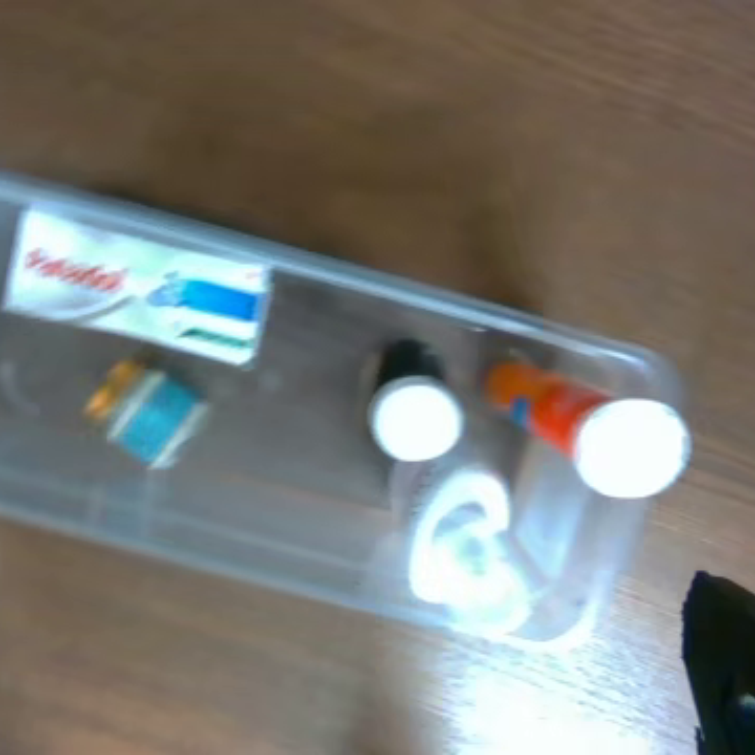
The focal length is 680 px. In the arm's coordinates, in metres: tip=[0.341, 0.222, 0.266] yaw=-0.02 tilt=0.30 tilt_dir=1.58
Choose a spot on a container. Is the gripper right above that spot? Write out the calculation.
Container: at (269, 512)
Spot straight below the gripper: (309, 374)
Error right in the picture: about -0.022 m
Error up in the picture: about -0.078 m
Picture right, in the arm's axes = (cos(yaw), sin(yaw)) = (cos(-0.02), sin(-0.02)) = (1.000, -0.020)
Picture up, in the arm's axes = (-sin(yaw), cos(yaw)) = (0.020, 1.000)
Move = error right * picture right + error up * picture up = -0.022 * (1.000, -0.020) + (-0.078) * (0.020, 1.000) = (-0.024, -0.078) m
Goal = tip + move = (0.341, 0.222) + (-0.024, -0.078) = (0.317, 0.144) m
Length of the move = sqrt((-0.024)^2 + (-0.078)^2) = 0.082 m
Lined up (within 0.02 m)? 0.082 >= 0.02, so no
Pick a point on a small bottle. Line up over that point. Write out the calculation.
Small bottle: at (623, 437)
Spot straight below the gripper: (309, 374)
Error right in the picture: about 0.106 m
Error up in the picture: about -0.003 m
Picture right, in the arm's axes = (cos(yaw), sin(yaw)) = (cos(-0.02), sin(-0.02)) = (1.000, -0.020)
Picture up, in the arm's axes = (-sin(yaw), cos(yaw)) = (0.020, 1.000)
Move = error right * picture right + error up * picture up = 0.106 * (1.000, -0.020) + (-0.003) * (0.020, 1.000) = (0.106, -0.005) m
Goal = tip + move = (0.341, 0.222) + (0.106, -0.005) = (0.447, 0.217) m
Length of the move = sqrt(0.106^2 + (-0.005)^2) = 0.106 m
Lined up before moving (within 0.02 m)? 0.106 >= 0.02, so no
